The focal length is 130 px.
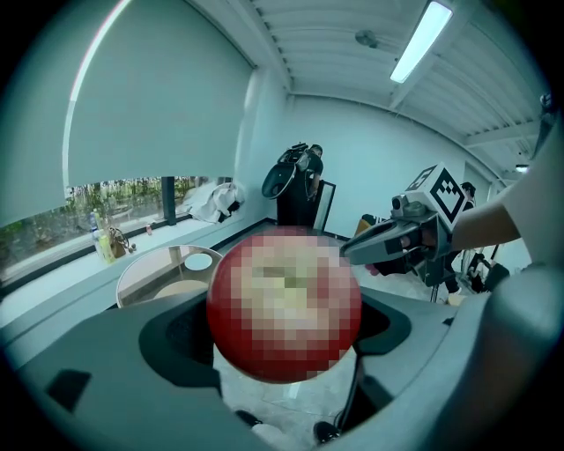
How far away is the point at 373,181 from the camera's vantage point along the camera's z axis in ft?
7.749

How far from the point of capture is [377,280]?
5.224 ft

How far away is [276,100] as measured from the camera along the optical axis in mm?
1990

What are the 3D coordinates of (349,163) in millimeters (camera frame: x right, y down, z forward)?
(1364, -1255, 2413)

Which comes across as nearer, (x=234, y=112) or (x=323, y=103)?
(x=234, y=112)

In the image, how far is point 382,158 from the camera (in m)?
2.172

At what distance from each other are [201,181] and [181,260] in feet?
5.117

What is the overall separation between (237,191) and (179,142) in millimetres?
1023

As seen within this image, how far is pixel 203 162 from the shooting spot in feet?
4.397

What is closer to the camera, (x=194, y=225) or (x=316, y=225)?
(x=194, y=225)

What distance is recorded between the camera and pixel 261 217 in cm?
290.2

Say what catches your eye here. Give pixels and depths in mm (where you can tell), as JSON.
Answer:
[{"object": "plate", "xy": [198, 261], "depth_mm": 738}, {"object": "apple", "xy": [284, 305]}]

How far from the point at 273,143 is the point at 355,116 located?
1.817 metres

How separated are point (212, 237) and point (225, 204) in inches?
18.04

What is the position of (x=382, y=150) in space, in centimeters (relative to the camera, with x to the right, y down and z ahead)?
(202.7, -152.4, 213.3)

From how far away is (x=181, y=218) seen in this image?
1.370m

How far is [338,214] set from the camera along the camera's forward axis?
8.931 feet

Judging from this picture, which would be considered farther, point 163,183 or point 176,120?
point 163,183
